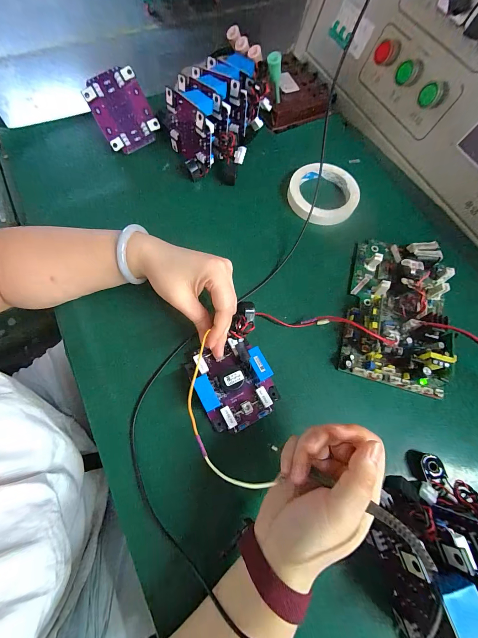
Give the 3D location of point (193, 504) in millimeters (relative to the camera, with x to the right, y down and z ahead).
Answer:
(-46, 187, 265)

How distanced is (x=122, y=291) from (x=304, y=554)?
307 millimetres

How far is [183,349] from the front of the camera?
324mm

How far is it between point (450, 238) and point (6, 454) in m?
0.591

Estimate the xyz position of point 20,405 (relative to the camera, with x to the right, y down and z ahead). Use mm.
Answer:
(-220, 88, 261)

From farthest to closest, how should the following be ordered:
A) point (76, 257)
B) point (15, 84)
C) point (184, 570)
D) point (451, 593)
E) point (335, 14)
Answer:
point (15, 84) → point (335, 14) → point (76, 257) → point (184, 570) → point (451, 593)

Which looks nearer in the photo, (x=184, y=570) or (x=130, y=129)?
(x=184, y=570)

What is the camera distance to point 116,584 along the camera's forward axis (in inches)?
14.17

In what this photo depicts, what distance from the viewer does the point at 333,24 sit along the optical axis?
1.533ft

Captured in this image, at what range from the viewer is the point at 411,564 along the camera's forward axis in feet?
0.680

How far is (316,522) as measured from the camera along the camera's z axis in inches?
7.30

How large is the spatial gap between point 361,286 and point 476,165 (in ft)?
0.693

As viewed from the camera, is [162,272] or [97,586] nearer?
[162,272]

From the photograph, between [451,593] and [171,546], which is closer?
[451,593]

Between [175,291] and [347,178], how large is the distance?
0.332 m

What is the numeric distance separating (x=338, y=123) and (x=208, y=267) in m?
0.444

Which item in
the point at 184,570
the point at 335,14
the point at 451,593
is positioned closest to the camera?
the point at 451,593

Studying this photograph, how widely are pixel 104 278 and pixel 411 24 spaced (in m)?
0.516

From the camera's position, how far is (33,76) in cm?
174.2

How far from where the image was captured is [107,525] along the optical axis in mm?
390

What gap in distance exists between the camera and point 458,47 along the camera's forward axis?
349 mm

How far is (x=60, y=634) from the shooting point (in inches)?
12.55

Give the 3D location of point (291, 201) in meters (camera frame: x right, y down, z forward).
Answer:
(0.076, -0.171, 0.409)
